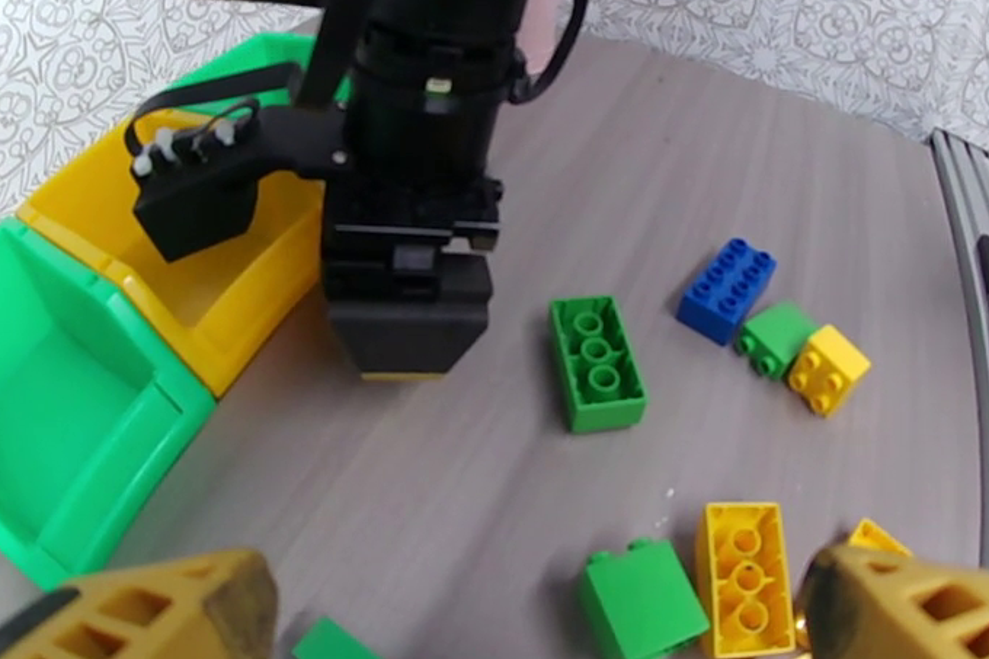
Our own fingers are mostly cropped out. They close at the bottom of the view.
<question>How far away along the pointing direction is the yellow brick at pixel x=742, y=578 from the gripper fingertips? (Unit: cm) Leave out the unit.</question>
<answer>7.5</answer>
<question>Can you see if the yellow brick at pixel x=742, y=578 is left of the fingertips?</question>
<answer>No.</answer>
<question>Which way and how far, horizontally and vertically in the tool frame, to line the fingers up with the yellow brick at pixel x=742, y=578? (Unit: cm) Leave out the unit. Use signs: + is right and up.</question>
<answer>(+8.1, -10.6)</answer>
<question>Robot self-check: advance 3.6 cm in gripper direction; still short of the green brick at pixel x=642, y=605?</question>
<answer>Yes.</answer>
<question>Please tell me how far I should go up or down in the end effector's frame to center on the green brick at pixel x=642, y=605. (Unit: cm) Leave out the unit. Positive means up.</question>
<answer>-9.2</answer>
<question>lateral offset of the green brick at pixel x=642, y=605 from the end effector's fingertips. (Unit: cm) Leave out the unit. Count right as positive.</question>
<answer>+3.7</answer>
